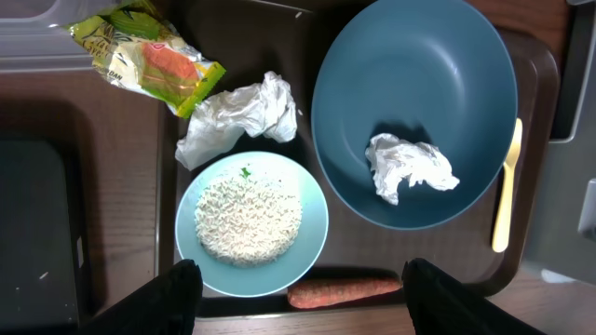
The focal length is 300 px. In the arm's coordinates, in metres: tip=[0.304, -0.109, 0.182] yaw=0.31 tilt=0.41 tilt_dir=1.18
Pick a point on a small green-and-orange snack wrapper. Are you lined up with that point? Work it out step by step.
Small green-and-orange snack wrapper: pixel (145, 60)
Going straight down, the gripper lands at: (243, 176)
Offset right in the image ≈ -0.067 m
Offset up in the image ≈ 0.089 m
Image right, in the arm's axes = (cos(yaw), sin(yaw)) = (cos(0.31), sin(0.31)) = (0.952, 0.305)
Image up, in the arm's axes = (-sin(yaw), cos(yaw)) = (-0.305, 0.952)
Move = offset right × image right + offset up × image up = -0.067 × (0.952, 0.305) + 0.089 × (-0.305, 0.952) = (-0.091, 0.064) m
Goal = tip + move = (0.304, -0.109) + (-0.091, 0.064) = (0.213, -0.045) m
Length of the move = √((-0.091)² + 0.064²) = 0.111 m
Lined up (within 0.02 m)? 0.111 ≥ 0.02, so no
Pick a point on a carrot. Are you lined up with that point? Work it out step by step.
Carrot: pixel (313, 293)
Going straight down, the gripper lands at: (243, 176)
Offset right in the image ≈ 0.063 m
Offset up in the image ≈ -0.112 m
Image right, in the arm's axes = (cos(yaw), sin(yaw)) = (cos(0.31), sin(0.31)) = (0.952, 0.305)
Image up, in the arm's axes = (-sin(yaw), cos(yaw)) = (-0.305, 0.952)
Move = offset right × image right + offset up × image up = 0.063 × (0.952, 0.305) + (-0.112) × (-0.305, 0.952) = (0.094, -0.087) m
Goal = tip + move = (0.304, -0.109) + (0.094, -0.087) = (0.398, -0.196) m
Length of the move = √(0.094² + (-0.087)²) = 0.128 m
Lined up (within 0.02 m)? 0.128 ≥ 0.02, so no
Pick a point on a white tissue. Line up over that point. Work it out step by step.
White tissue: pixel (402, 159)
Going straight down, the gripper lands at: (243, 176)
Offset right in the image ≈ 0.141 m
Offset up in the image ≈ 0.017 m
Image right, in the arm's axes = (cos(yaw), sin(yaw)) = (cos(0.31), sin(0.31)) = (0.952, 0.305)
Image up, in the arm's axes = (-sin(yaw), cos(yaw)) = (-0.305, 0.952)
Move = offset right × image right + offset up × image up = 0.141 × (0.952, 0.305) + 0.017 × (-0.305, 0.952) = (0.129, 0.059) m
Goal = tip + move = (0.304, -0.109) + (0.129, 0.059) = (0.433, -0.050) m
Length of the move = √(0.129² + 0.059²) = 0.142 m
Already lined up (within 0.02 m)? 0.142 ≥ 0.02, so no
